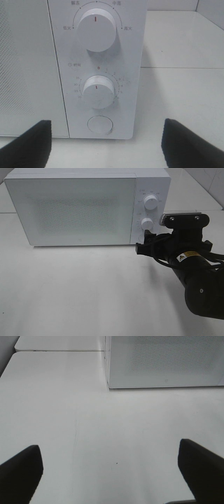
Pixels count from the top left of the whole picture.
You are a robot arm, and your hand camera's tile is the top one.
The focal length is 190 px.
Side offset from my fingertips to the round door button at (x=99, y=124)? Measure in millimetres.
left: 7 millimeters
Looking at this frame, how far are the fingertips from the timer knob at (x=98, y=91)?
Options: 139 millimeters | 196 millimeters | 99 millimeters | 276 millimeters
99 millimeters
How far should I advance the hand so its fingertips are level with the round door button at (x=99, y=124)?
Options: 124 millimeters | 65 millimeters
124 millimeters
